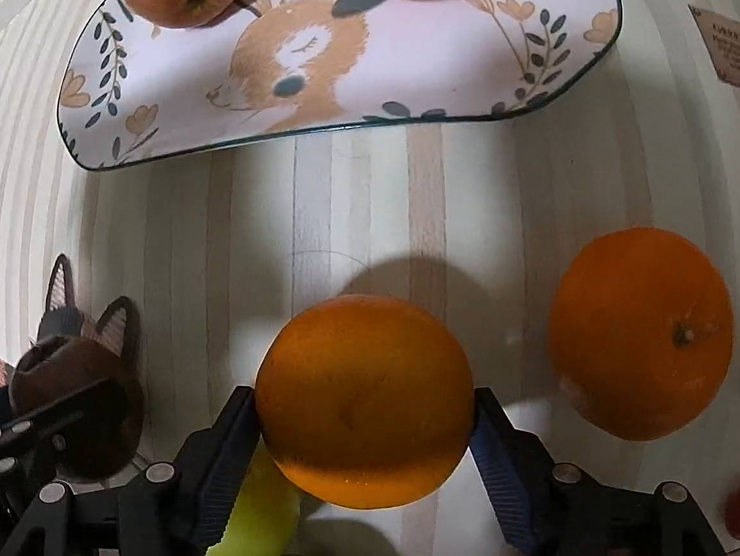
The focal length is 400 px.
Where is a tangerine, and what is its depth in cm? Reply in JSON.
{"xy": [365, 393], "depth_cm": 9.0}
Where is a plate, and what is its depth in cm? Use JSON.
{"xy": [308, 51], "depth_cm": 14.3}
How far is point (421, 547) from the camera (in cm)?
13.6
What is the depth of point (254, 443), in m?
0.103
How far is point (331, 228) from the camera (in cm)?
14.6
